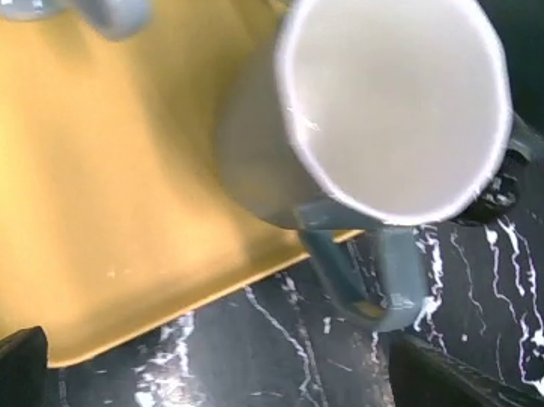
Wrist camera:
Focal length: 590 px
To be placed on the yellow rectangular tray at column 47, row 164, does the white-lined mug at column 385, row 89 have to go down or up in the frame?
down
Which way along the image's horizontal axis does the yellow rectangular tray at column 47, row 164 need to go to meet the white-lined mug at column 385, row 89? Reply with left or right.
right
